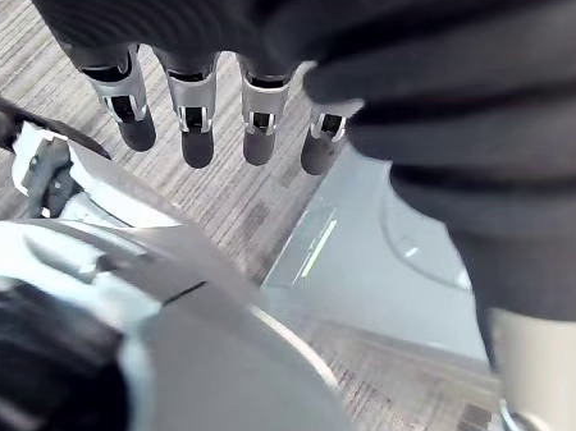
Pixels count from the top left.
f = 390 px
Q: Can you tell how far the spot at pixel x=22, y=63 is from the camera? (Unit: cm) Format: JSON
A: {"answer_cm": 52.9}
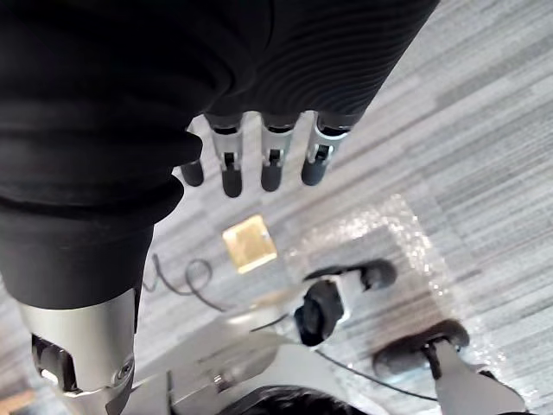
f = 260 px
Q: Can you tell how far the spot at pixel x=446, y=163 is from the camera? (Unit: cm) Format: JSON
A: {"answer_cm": 57.8}
